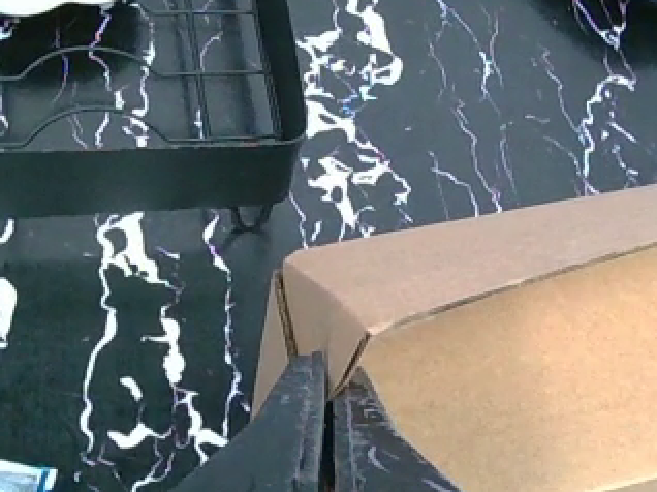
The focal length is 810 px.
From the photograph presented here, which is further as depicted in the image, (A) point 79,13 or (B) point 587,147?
(B) point 587,147

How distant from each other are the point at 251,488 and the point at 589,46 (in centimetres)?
44.8

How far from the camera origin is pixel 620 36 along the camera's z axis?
1.583ft

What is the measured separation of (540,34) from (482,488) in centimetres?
37.2

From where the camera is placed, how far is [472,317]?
0.167 meters

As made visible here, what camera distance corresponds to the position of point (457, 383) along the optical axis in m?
0.159

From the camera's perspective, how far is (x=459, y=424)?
6.13 inches

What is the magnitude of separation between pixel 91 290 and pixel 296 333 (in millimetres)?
216

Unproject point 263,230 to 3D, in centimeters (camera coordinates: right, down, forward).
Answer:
(-3.0, -0.7, 37.7)

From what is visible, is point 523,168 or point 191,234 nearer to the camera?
point 191,234

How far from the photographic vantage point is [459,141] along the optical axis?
1.390 ft

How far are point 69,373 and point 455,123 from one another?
0.231 m

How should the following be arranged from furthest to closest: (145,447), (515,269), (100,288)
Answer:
(100,288)
(145,447)
(515,269)

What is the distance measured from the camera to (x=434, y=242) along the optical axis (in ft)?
0.517

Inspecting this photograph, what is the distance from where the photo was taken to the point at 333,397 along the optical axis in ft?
0.411

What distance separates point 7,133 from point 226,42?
118 mm

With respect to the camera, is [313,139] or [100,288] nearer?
[100,288]

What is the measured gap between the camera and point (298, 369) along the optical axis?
12.9cm

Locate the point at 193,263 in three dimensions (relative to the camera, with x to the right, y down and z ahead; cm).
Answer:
(-6.0, 0.8, 36.3)

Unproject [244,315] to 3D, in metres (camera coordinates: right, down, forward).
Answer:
(-0.037, 0.031, 0.357)

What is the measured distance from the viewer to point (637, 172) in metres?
0.440

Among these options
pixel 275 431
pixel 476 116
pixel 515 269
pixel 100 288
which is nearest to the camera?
pixel 275 431
